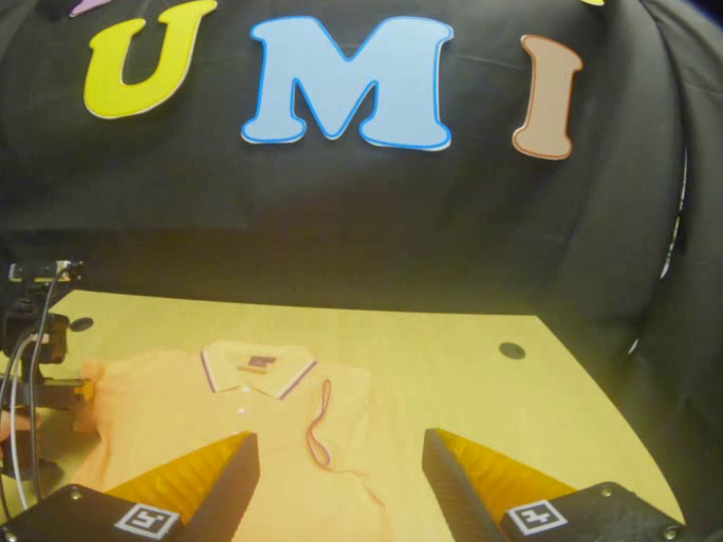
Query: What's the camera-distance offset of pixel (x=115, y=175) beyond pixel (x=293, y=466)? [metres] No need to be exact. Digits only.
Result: 0.19
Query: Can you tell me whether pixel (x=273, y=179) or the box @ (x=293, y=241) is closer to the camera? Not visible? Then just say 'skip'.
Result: skip
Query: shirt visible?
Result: Yep.
